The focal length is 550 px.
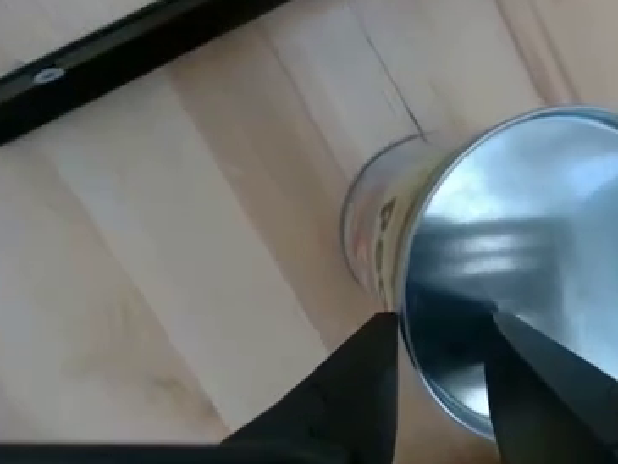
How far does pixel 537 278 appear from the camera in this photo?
0.101 metres

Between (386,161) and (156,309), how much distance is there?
3.53 inches

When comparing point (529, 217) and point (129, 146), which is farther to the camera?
point (129, 146)

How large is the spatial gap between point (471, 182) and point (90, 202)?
13.0 cm

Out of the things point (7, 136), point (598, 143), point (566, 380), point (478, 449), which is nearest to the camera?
point (566, 380)

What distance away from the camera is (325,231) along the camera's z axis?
0.189 m

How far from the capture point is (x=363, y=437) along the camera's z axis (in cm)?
6.0

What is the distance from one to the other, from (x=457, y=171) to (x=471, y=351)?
3.4 cm

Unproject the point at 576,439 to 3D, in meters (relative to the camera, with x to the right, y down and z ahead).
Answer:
(0.032, 0.025, 0.062)

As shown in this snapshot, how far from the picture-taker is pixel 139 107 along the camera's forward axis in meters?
0.183

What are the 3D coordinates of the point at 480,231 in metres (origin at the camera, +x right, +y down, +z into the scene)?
(0.032, 0.000, 0.100)

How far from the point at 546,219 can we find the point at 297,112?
10.4cm

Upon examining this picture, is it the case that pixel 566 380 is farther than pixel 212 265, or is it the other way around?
pixel 212 265

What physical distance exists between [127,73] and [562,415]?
15.6cm

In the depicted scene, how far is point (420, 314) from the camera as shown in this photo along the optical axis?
101mm

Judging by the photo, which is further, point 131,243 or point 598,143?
point 131,243

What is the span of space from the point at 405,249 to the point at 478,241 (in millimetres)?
15

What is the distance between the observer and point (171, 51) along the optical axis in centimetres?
17.4

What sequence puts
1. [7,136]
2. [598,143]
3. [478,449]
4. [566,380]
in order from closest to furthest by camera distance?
[566,380] < [598,143] < [7,136] < [478,449]

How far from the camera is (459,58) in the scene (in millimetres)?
185

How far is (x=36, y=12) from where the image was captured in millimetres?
179

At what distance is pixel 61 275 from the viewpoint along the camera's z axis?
7.37 inches

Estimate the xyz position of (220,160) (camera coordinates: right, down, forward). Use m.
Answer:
(-0.028, -0.023, 0.185)
